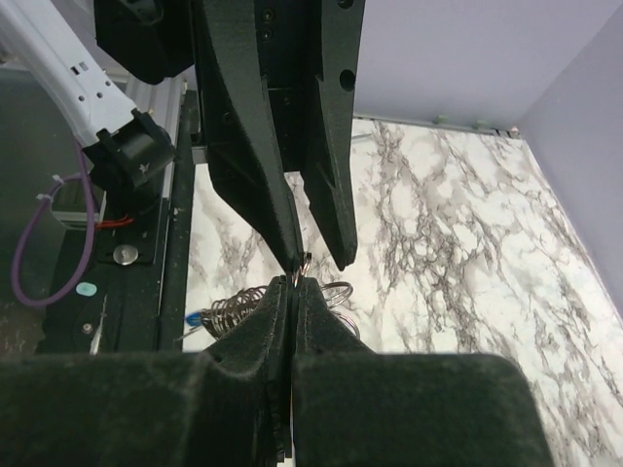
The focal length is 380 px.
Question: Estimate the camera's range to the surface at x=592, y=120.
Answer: 71.9 centimetres

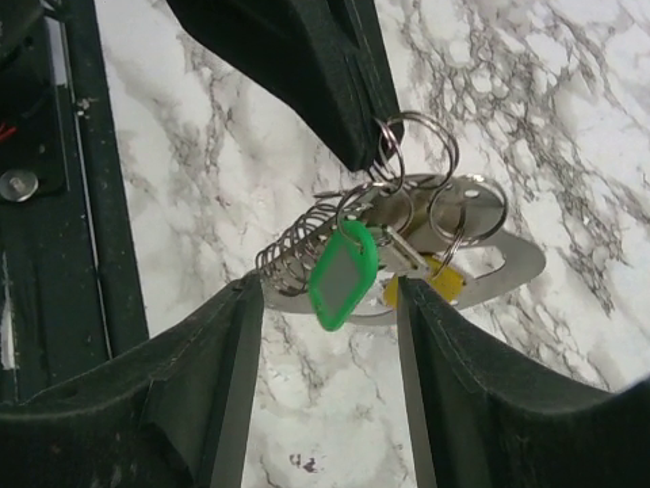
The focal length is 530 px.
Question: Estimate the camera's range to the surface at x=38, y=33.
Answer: 48.9 centimetres

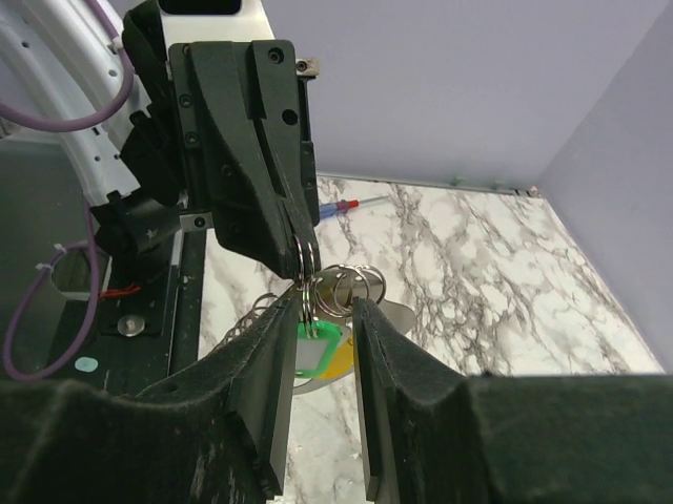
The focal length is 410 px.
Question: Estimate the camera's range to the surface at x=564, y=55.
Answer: 71.6 centimetres

